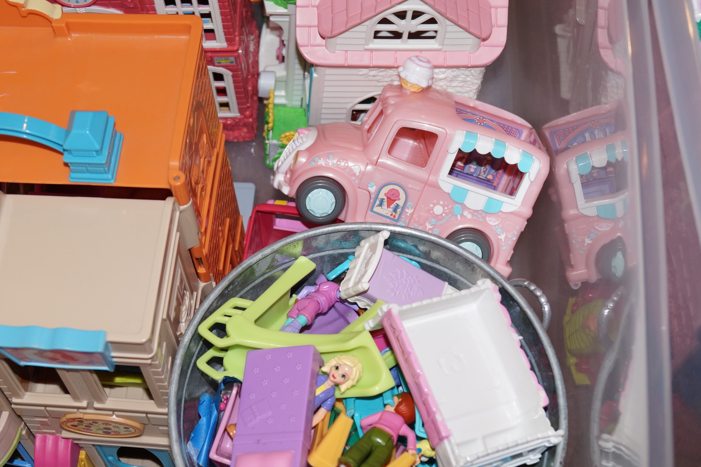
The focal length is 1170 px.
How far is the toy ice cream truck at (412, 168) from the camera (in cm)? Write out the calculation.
Opposite edges: (292, 140), (534, 206)
Physical size ≈ 21.2 cm
Size in the image = √((534 − 292)² + (206 − 140)²) = 251 px
Distance = focal length × physical size / size in the image = 1170 × 21.2 / 251 = 98.8 cm
